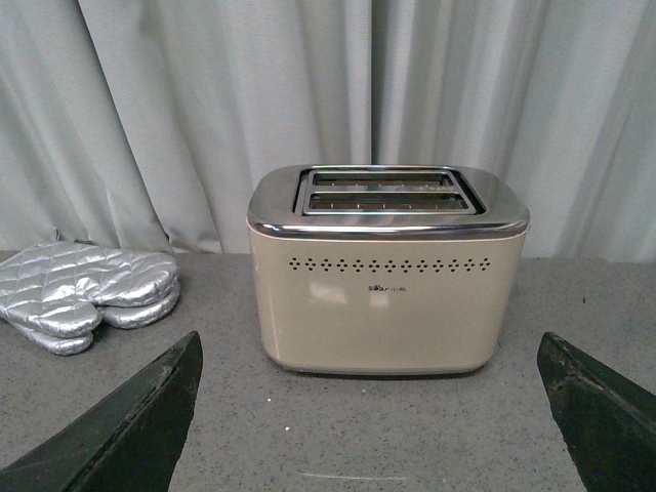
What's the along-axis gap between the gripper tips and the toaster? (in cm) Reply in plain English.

About 21.2 centimetres, forward only.

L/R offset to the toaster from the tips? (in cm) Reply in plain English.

It's 4.1 centimetres to the right.

